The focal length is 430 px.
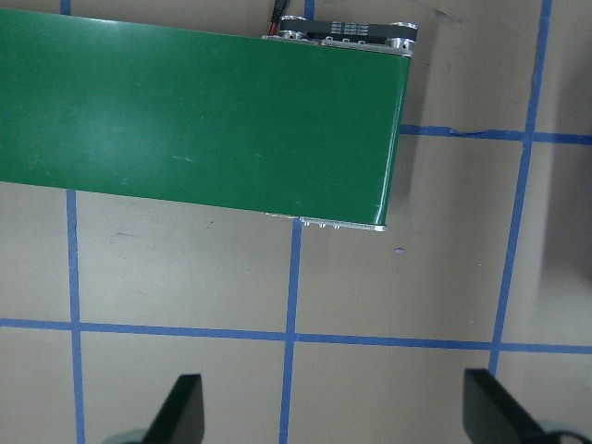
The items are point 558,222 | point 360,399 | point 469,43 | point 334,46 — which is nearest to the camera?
point 334,46

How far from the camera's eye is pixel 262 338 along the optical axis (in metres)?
0.492

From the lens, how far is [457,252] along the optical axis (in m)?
0.475

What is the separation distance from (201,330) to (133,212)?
153mm

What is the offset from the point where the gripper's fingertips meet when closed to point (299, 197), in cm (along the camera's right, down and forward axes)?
(-1.3, -8.0, 22.7)

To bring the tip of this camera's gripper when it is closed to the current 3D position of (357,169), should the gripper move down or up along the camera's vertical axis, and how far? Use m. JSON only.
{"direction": "up", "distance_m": 0.104}

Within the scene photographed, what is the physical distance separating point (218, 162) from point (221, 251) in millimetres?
124

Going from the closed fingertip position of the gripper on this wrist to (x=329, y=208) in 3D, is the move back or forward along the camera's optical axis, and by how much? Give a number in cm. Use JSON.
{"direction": "forward", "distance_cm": 22.9}

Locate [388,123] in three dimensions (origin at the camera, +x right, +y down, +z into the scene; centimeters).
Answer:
(7.7, -8.5, 37.8)

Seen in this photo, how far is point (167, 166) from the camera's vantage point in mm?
383

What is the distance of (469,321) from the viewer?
1.609ft

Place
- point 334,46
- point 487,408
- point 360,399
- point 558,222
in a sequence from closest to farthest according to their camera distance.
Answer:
point 487,408, point 334,46, point 558,222, point 360,399

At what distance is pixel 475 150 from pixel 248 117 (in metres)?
0.244

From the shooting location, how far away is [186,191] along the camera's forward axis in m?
0.386

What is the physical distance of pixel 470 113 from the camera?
1.461 feet

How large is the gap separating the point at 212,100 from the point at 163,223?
158 millimetres

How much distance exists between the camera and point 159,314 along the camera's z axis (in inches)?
19.08

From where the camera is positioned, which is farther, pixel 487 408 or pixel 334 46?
pixel 334 46

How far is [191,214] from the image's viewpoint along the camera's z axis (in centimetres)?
46.3

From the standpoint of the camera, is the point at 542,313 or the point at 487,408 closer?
the point at 487,408

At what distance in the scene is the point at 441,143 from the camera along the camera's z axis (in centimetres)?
45.1

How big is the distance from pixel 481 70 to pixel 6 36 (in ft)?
1.461

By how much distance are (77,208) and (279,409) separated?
325mm

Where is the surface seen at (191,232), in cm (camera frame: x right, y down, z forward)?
(-12.1, 1.5, 46.7)

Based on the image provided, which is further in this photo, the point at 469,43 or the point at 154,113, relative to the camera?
the point at 469,43

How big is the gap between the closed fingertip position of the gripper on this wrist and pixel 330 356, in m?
0.353

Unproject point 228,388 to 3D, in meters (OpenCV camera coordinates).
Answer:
(-0.086, 0.199, 0.504)
